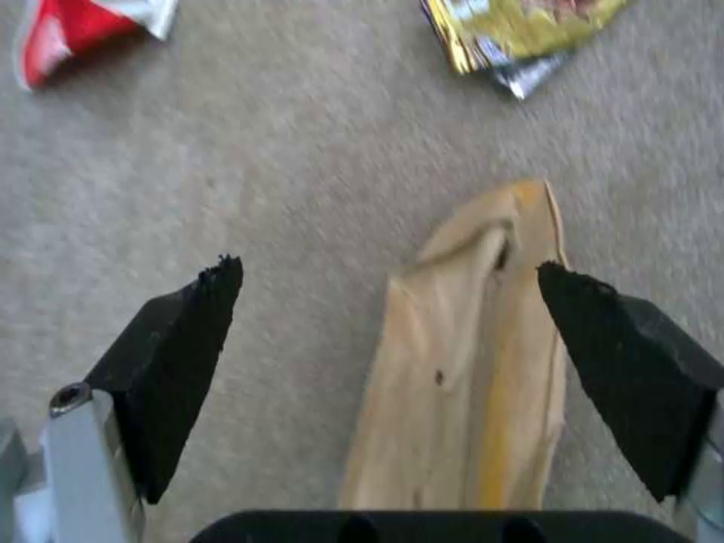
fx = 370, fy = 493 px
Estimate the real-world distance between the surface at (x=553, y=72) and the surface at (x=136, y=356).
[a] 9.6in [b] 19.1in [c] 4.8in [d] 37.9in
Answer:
a
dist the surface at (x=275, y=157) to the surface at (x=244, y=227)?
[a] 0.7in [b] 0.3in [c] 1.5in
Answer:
c
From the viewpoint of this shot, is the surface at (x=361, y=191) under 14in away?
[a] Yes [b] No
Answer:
a
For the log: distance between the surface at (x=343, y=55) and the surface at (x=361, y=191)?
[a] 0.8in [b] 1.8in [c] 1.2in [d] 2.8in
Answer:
d
